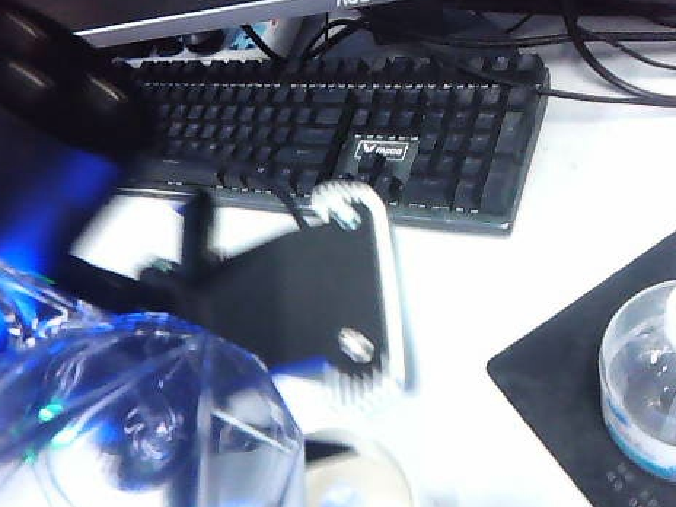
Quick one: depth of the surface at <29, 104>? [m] 0.15 metres
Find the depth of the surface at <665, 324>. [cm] 30 centimetres
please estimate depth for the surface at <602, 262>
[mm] 440 millimetres
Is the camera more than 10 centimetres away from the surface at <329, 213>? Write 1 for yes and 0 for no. 1
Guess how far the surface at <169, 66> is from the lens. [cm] 66 centimetres
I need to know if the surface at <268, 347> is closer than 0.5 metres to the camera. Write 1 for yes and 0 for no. 1
